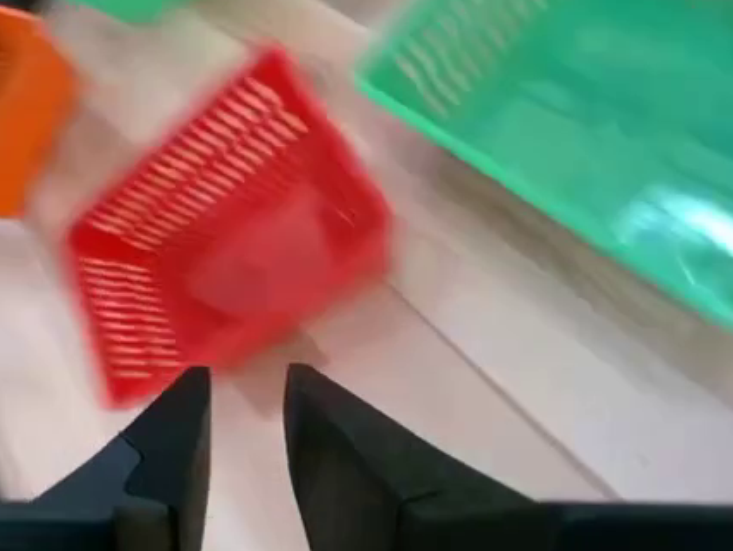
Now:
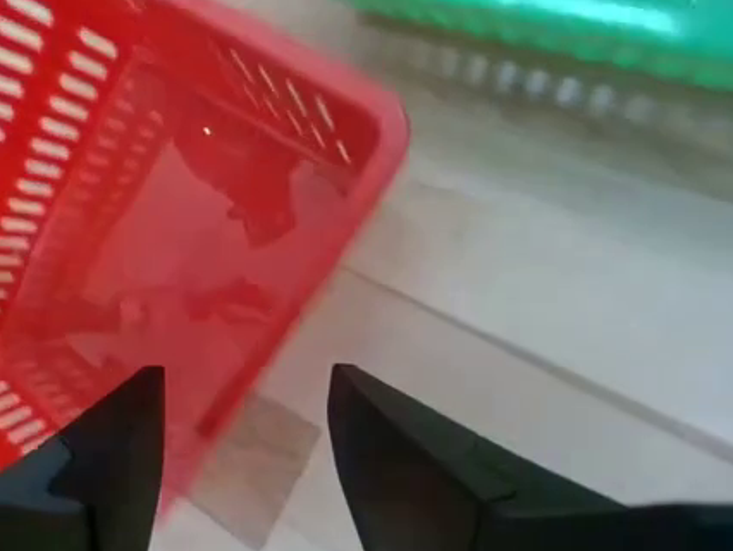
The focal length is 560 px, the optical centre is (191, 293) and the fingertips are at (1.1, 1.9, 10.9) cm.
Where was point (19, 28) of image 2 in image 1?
[257, 100]
